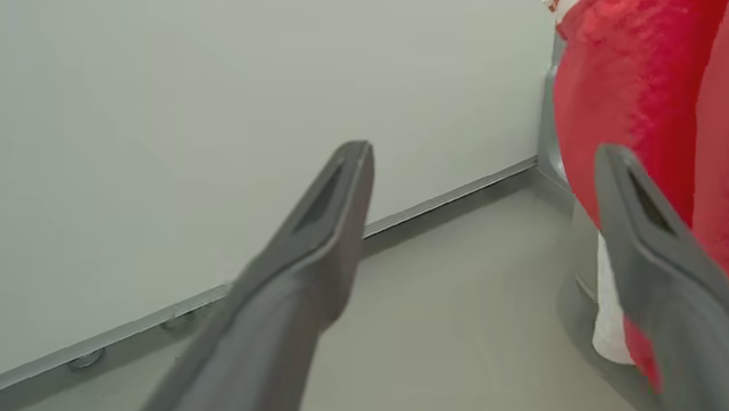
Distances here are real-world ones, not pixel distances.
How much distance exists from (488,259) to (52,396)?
552 mm

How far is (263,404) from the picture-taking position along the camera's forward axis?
0.228ft

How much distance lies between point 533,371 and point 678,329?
64.6 cm

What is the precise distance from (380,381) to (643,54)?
0.595 metres

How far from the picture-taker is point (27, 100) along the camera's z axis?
502 millimetres

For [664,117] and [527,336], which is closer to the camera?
[664,117]

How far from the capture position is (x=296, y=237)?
0.086m

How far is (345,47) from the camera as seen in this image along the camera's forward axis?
1.988ft

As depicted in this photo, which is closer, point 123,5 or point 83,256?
point 123,5

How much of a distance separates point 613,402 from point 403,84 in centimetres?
44.6

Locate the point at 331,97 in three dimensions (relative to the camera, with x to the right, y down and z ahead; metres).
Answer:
(-0.036, -0.123, 0.633)

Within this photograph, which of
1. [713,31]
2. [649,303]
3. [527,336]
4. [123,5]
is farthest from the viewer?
[527,336]

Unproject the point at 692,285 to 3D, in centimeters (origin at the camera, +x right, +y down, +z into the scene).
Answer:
(4.4, 1.1, 7.1)

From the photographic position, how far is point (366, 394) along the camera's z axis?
67.1cm

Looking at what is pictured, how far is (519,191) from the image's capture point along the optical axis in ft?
3.024

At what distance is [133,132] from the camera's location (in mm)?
558

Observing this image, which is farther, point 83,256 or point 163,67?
point 83,256

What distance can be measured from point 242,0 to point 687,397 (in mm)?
536

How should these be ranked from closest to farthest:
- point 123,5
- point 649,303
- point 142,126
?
1. point 649,303
2. point 123,5
3. point 142,126

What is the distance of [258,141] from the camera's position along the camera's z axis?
62.5 centimetres

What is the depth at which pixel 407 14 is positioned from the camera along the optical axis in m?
0.617

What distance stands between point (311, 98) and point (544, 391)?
42.8 centimetres

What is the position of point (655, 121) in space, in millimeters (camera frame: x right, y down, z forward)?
(84, -24, 147)
